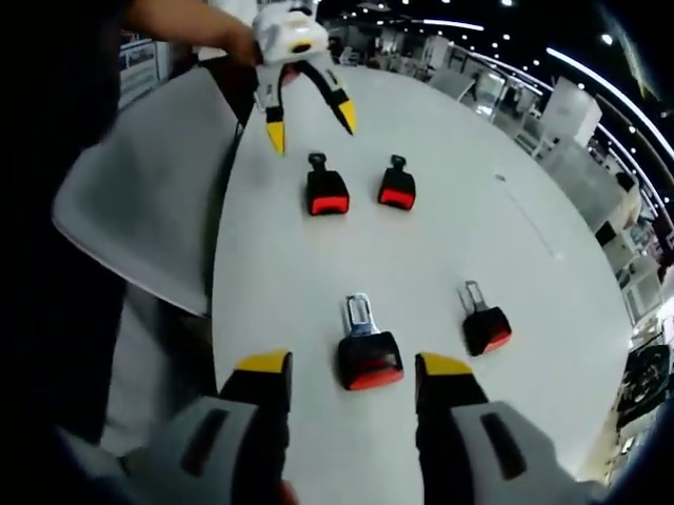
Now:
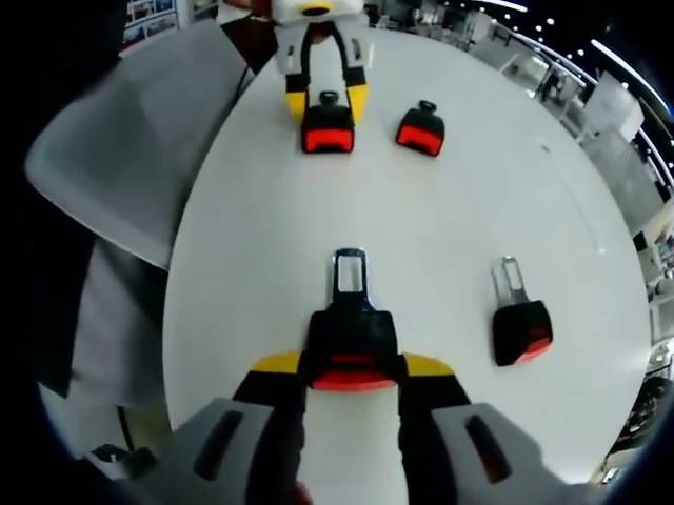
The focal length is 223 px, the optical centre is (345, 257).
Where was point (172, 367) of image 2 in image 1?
hidden
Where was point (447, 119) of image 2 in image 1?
[415, 174]
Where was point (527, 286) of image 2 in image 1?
[486, 299]
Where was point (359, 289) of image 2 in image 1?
[366, 320]
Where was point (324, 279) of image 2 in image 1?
[340, 316]
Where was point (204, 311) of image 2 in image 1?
[252, 347]
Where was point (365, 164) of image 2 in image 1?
[358, 221]
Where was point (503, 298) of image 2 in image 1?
[469, 309]
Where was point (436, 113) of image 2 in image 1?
[406, 168]
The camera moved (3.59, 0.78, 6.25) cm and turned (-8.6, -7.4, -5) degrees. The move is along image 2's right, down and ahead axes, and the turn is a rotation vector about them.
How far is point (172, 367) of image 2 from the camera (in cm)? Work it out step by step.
Same point in image 1: hidden, so can't triangulate
Depth by eye: about 11.2 cm
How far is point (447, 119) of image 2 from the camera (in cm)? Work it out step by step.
Same point in image 1: (415, 174)
Lens distortion: too large to triangulate
Depth by eye: about 26.0 cm
